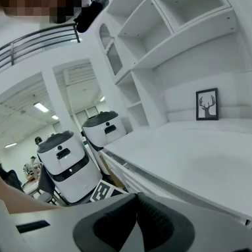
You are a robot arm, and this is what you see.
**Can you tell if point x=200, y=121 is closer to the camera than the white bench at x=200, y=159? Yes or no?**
no

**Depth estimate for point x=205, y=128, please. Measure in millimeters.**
474 mm

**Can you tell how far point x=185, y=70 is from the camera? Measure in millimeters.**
638 mm

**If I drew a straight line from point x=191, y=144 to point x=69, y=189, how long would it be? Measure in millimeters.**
1414 mm

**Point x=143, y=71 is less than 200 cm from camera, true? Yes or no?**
yes

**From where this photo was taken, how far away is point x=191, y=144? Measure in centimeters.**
40 cm

